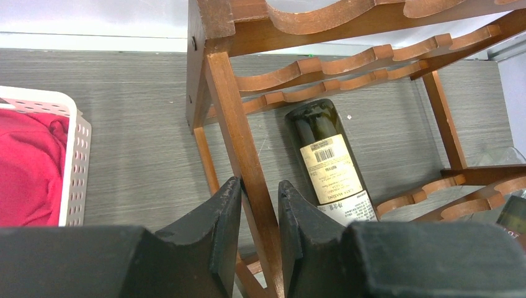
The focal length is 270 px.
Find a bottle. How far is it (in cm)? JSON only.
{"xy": [320, 142], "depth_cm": 34.3}
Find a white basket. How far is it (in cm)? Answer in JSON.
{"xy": [28, 100], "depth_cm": 25.8}
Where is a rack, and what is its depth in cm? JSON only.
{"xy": [236, 27], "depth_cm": 13.8}
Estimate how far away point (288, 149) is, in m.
0.414
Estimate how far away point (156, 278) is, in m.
0.041
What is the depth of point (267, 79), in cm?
27.6
